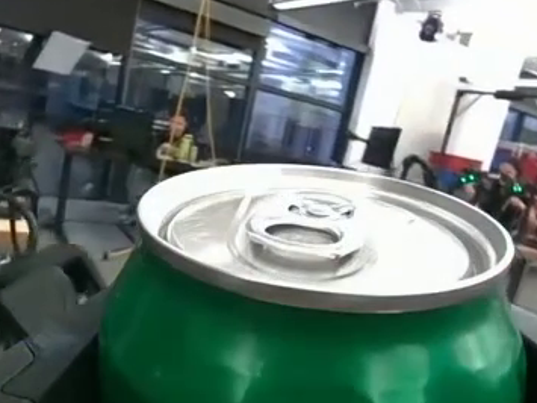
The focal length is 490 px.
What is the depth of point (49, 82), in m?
4.045
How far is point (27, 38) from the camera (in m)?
3.885
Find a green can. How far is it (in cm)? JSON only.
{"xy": [312, 361], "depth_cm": 5.6}
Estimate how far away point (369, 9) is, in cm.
484.0
